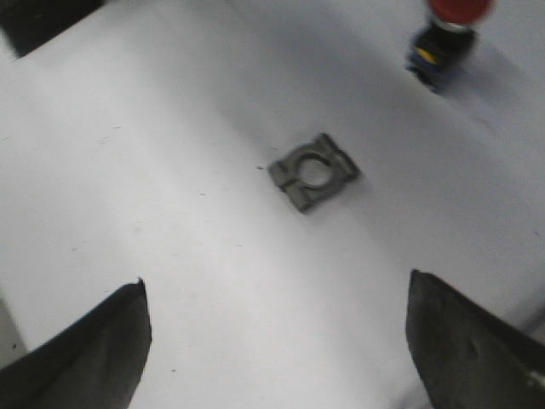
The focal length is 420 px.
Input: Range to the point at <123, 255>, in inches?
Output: 12.0
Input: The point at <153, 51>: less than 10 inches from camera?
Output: nope
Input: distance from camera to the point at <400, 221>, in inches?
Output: 11.5
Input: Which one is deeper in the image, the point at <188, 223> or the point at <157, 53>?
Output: point at <157, 53>
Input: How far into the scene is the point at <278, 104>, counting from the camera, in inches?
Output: 13.0
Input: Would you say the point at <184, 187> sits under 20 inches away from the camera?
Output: yep
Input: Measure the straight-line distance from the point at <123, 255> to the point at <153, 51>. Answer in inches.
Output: 6.8
